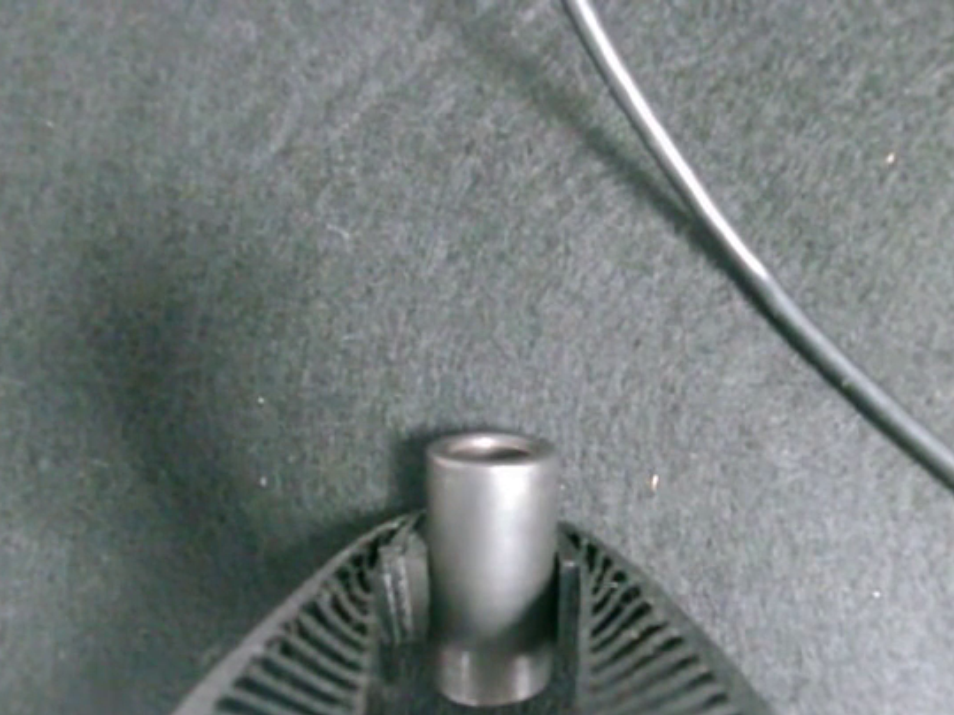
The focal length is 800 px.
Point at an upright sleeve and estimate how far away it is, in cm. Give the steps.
Location: (487, 505)
Endpoints: (491, 432), (491, 705)
Apparent size = 705 − 432 = 273 px
Real size ≈ 3.9 cm
Distance from the camera = focal length × real size / apparent size = 800 × 3.9 / 273 = 11.4 cm
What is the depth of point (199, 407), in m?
0.144
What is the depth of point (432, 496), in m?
0.114
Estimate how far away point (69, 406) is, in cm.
14.9
